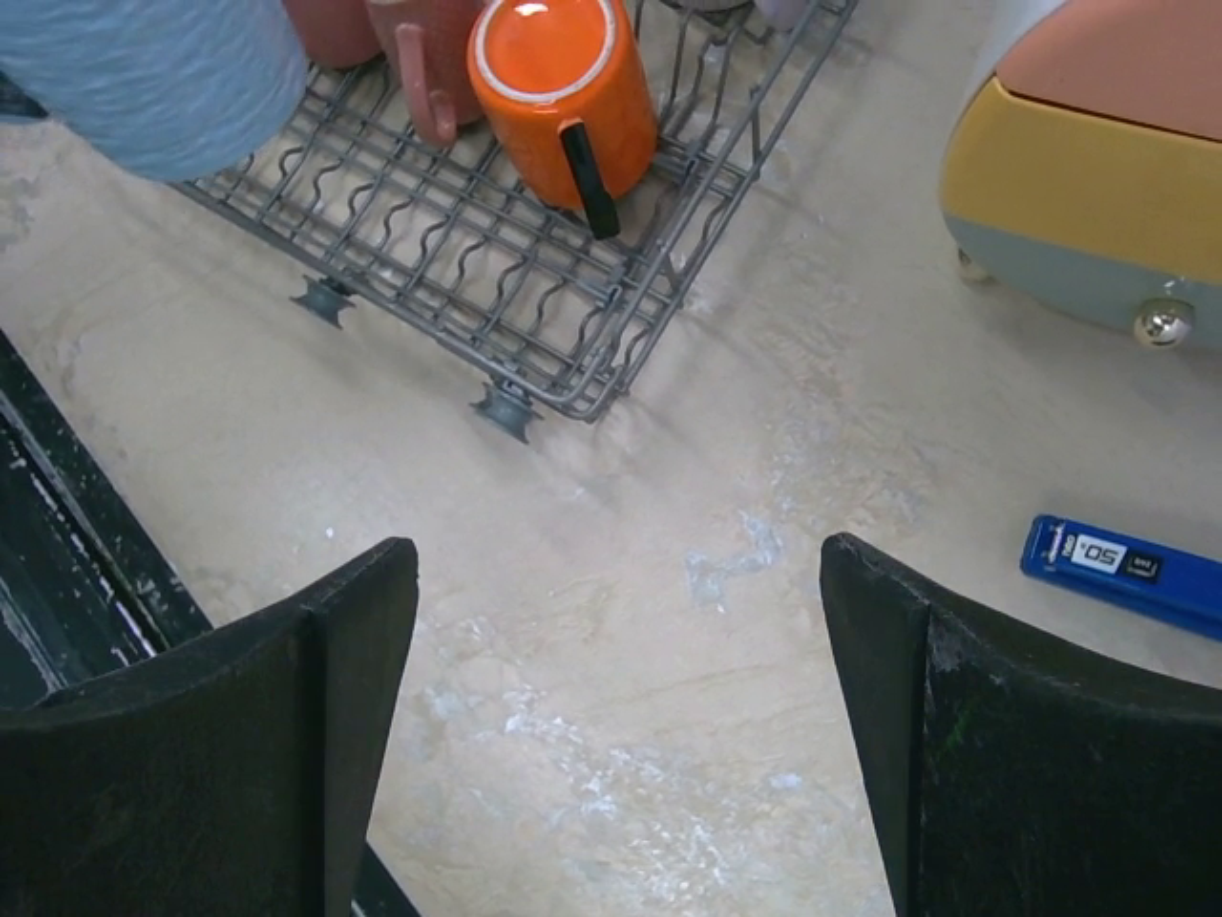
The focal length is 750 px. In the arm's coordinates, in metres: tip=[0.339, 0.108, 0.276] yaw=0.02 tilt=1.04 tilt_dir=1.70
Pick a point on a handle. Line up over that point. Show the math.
Handle: pixel (575, 142)
Where the gripper would land: (721, 563)
Offset right in the picture ≈ -0.057 m
Offset up in the picture ≈ 0.200 m
Picture right, in the arm's axes = (cos(yaw), sin(yaw)) = (cos(0.02), sin(0.02)) = (1.000, 0.020)
Picture up, in the arm's axes = (-sin(yaw), cos(yaw)) = (-0.020, 1.000)
Move = offset right × picture right + offset up × picture up = -0.057 × (1.000, 0.020) + 0.200 × (-0.020, 1.000) = (-0.061, 0.199) m
Target = tip + move = (0.339, 0.108) + (-0.061, 0.199) = (0.278, 0.307) m
Length of the move = √((-0.061)² + 0.199²) = 0.208 m
Lined up before the move (within 0.02 m)? 0.208 ≥ 0.02, so no
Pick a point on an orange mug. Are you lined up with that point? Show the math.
Orange mug: pixel (554, 65)
Where the gripper would land: (721, 563)
Offset right in the picture ≈ -0.064 m
Offset up in the picture ≈ 0.234 m
Picture right, in the arm's axes = (cos(yaw), sin(yaw)) = (cos(0.02), sin(0.02)) = (1.000, 0.020)
Picture up, in the arm's axes = (-sin(yaw), cos(yaw)) = (-0.020, 1.000)
Move = offset right × picture right + offset up × picture up = -0.064 × (1.000, 0.020) + 0.234 × (-0.020, 1.000) = (-0.069, 0.233) m
Target = tip + move = (0.339, 0.108) + (-0.069, 0.233) = (0.270, 0.341) m
Length of the move = √((-0.069)² + 0.233²) = 0.243 m
Lined up (within 0.02 m)? 0.243 ≥ 0.02, so no
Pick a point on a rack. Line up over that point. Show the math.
Rack: pixel (413, 228)
Where the gripper would land: (721, 563)
Offset right in the picture ≈ -0.184 m
Offset up in the picture ≈ 0.209 m
Picture right, in the arm's axes = (cos(yaw), sin(yaw)) = (cos(0.02), sin(0.02)) = (1.000, 0.020)
Picture up, in the arm's axes = (-sin(yaw), cos(yaw)) = (-0.020, 1.000)
Move = offset right × picture right + offset up × picture up = -0.184 × (1.000, 0.020) + 0.209 × (-0.020, 1.000) = (-0.188, 0.205) m
Target = tip + move = (0.339, 0.108) + (-0.188, 0.205) = (0.151, 0.313) m
Length of the move = √((-0.188)² + 0.205²) = 0.278 m
Lined up before the move (within 0.02 m)? 0.278 ≥ 0.02, so no
